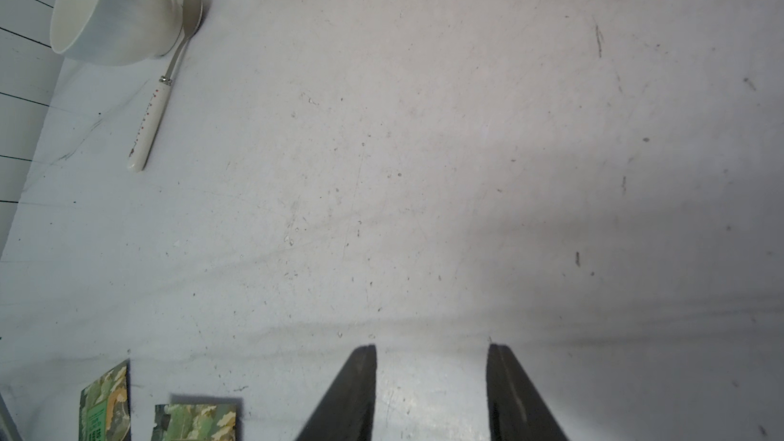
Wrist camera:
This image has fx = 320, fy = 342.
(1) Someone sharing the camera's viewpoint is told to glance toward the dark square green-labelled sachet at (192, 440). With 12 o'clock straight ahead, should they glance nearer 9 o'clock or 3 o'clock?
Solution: 9 o'clock
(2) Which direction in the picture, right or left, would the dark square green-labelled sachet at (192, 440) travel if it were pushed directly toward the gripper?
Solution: right
